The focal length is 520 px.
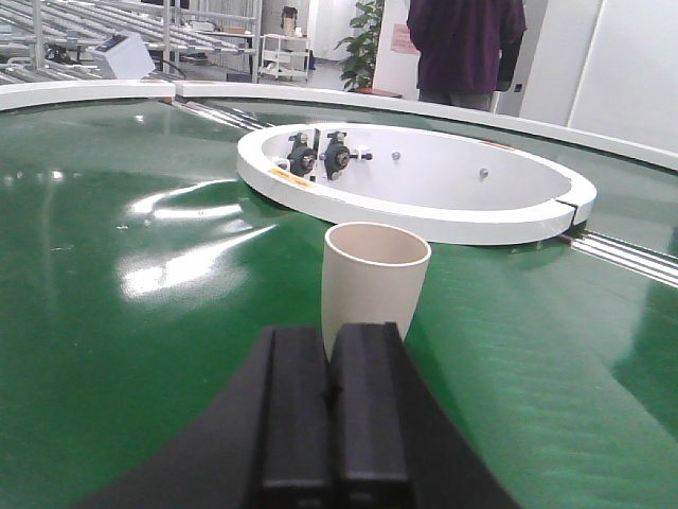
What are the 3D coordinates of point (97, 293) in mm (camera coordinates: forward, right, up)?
(453, -200, -53)

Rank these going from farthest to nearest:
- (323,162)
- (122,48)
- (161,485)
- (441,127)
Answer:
(122,48) > (441,127) > (323,162) > (161,485)

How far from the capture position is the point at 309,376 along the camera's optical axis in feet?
0.33

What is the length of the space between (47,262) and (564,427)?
1.503ft

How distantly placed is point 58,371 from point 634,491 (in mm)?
377

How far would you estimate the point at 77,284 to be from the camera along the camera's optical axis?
1.517 ft

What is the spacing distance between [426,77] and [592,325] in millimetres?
2580

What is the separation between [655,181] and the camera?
1.16 m

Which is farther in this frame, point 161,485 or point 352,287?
point 352,287

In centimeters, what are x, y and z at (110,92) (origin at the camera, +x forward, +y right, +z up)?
(125.0, -52.0, 33.0)

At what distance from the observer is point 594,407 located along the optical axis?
395 millimetres

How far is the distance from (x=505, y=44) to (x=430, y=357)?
2.76m

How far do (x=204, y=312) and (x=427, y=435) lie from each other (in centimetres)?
38.6

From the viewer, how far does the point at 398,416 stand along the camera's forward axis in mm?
87

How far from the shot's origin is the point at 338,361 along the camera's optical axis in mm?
102

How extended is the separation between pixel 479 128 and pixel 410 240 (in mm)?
1284

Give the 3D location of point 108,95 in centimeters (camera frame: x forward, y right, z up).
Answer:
(124.7, -52.4, 32.2)

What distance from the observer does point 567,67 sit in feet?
11.04

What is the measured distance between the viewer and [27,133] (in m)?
0.89

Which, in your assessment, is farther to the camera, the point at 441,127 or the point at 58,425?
the point at 441,127

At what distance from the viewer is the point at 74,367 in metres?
0.36

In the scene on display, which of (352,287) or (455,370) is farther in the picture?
(455,370)

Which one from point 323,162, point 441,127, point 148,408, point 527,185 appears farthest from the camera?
point 441,127
